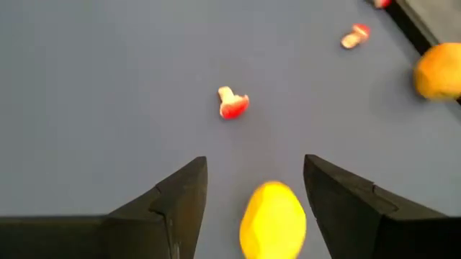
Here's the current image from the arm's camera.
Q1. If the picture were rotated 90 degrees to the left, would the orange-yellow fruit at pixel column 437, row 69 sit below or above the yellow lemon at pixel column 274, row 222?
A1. above

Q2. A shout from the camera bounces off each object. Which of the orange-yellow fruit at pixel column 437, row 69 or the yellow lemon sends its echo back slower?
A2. the orange-yellow fruit

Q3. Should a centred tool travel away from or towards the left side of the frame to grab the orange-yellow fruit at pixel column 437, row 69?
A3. away from

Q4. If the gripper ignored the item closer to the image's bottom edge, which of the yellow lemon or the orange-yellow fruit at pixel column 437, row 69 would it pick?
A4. the orange-yellow fruit

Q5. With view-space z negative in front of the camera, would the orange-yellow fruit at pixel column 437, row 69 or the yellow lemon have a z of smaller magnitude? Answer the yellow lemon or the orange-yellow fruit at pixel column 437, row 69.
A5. the yellow lemon

